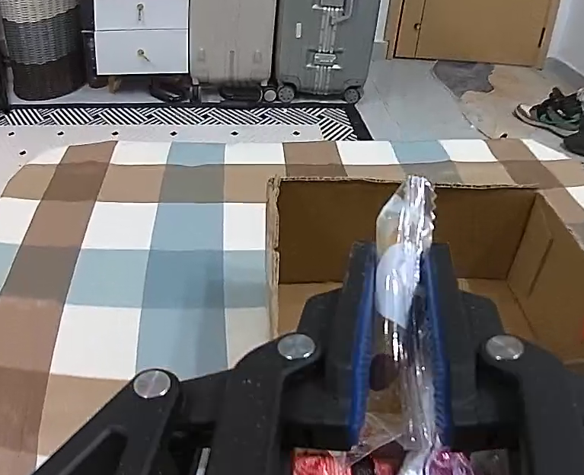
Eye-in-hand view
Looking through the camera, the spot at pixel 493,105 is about 92 inches away.
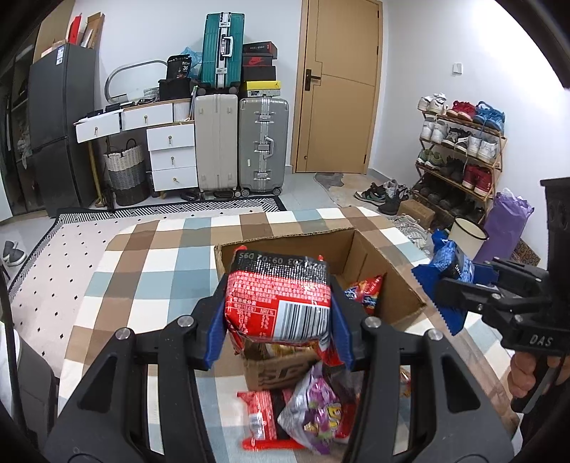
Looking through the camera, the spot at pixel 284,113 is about 72 inches away.
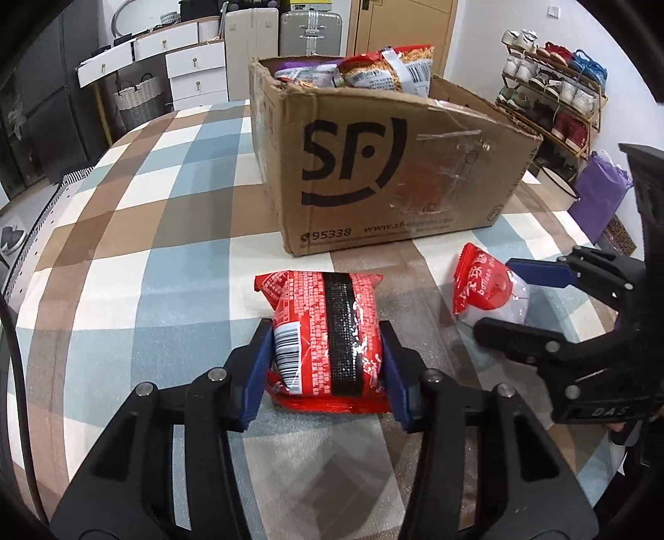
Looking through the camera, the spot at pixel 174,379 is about 6 inches away.
